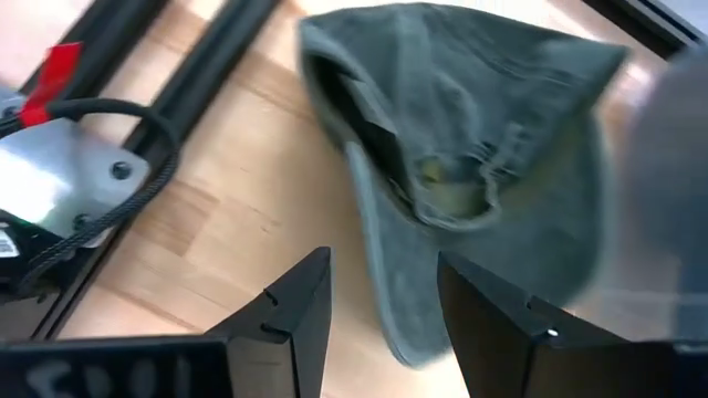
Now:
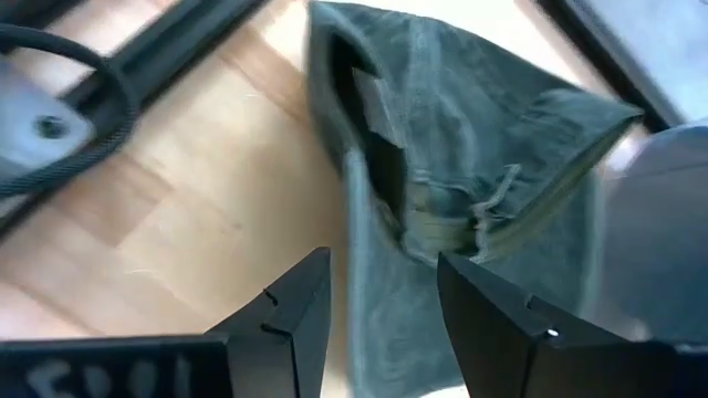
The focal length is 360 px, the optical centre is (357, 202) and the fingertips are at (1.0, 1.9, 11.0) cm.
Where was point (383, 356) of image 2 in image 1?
[413, 312]
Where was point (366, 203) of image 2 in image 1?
[370, 187]
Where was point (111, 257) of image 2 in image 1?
[183, 264]
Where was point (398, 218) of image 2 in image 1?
[407, 192]
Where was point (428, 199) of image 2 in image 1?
[438, 170]
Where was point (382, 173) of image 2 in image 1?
[386, 156]
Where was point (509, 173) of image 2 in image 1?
[508, 133]
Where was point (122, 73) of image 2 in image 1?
[162, 116]
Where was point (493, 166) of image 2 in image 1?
[497, 128]
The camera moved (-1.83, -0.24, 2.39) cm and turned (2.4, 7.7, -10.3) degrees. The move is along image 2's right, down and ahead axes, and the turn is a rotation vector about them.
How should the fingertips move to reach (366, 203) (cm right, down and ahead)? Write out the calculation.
Same point in image 1: (370, 187)
Lens distortion: small
Without the rotation = (370, 187) rotated by (-2.4, -7.7, 10.3) degrees = (323, 200)
Parallax in x = 323 − 366 = -43 px
Pixels from centre = 323 − 357 = -34 px
Depth = (focal length × move right − pixels from centre × move ahead) / parallax = (360 × (-1.83) − (-34) × 2.39) / (-43) = (-658.8 − (-81.26)) / (-43) = -577.54 / (-43) = 13.4 cm
Right of the camera = (x − centre x) × depth / focal length = (366 − 357) × 13.4 / 360 = 0.3 cm
Down from the camera = (y − centre y) × depth / focal length = (203 − 202) × 13.4 / 360 = 0.0 cm
From the fingertips = (right, down, depth) − fingertips = (0.3, 0.0, 13.4) − (1.0, 1.9, 11.0) = (-0.7, -1.9, 2.4) cm
Is that point where the fingertips would close? no
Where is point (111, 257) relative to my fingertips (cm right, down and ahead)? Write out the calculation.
Same point in image 1: (183, 264)
Lens distortion: small
Without the rotation = (183, 264) rotated by (-2.4, -7.7, 10.3) degrees = (107, 246)
Parallax in y = 246 − 257 = -11 px
Pixels from centre = 246 − 202 = 44 px
Depth = (focal length × move down − pixels from centre × move ahead) / parallax = (360 × (-0.24) − 44 × 2.39) / (-11) = (-86.4 − 105.16) / (-11) = -191.56 / (-11) = 17.4 cm
Right of the camera ≈ -12.1 cm
Down from the camera ≈ 2.7 cm
From the fingertips = (right, down, depth) − fingertips = (-12.1, 2.7, 17.4) − (1.0, 1.9, 11.0) = (-13.1, 0.8, 6.4) cm
Is that point where the fingertips would close? no
